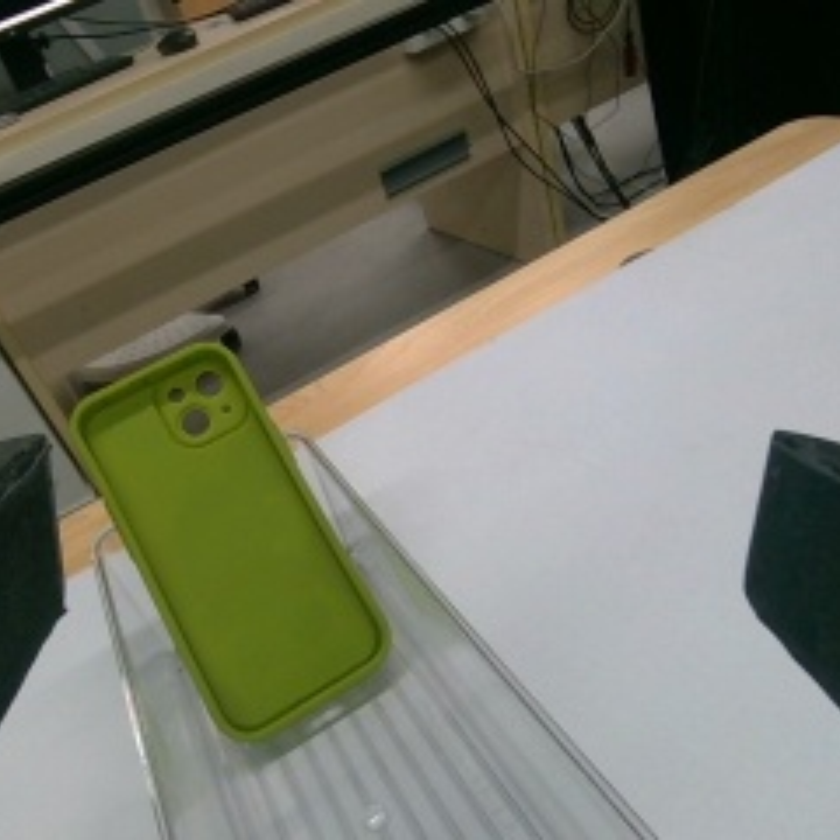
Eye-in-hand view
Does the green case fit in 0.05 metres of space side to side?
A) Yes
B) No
B) No
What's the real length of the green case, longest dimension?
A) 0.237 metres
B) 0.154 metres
B) 0.154 metres
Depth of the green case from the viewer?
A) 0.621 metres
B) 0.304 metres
B) 0.304 metres
